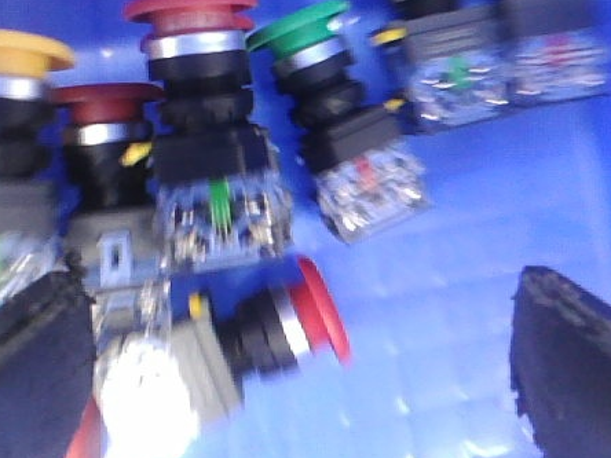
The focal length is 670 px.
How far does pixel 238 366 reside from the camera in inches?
8.68

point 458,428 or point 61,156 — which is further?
point 458,428

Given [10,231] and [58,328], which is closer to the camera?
[58,328]

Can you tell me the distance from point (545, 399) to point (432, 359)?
165 millimetres

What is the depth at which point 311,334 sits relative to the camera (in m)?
0.220

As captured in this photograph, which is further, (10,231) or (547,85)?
(547,85)

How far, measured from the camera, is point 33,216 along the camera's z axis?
178mm

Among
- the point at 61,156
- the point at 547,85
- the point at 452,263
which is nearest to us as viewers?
the point at 61,156

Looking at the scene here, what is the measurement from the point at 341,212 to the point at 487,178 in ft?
0.230

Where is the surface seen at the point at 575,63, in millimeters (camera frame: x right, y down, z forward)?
(95, -58, 235)

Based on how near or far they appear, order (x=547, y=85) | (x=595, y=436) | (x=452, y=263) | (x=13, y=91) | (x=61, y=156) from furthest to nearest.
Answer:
(x=452, y=263) → (x=547, y=85) → (x=61, y=156) → (x=13, y=91) → (x=595, y=436)

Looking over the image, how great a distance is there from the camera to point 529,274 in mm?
101

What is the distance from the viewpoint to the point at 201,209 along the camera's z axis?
18.9cm

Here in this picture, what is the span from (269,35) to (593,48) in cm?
11.6

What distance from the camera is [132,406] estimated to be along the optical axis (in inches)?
8.33

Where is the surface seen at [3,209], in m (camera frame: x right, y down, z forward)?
(-0.078, -0.005, 0.175)

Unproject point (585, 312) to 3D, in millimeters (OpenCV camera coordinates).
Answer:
(35, 10, 87)

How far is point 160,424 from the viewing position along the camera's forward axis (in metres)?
0.213

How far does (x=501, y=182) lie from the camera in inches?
10.30

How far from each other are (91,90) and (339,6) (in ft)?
0.269

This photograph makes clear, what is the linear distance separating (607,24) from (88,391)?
0.716 ft

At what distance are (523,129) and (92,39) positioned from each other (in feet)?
0.539

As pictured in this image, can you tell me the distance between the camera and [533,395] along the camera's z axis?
3.89 inches
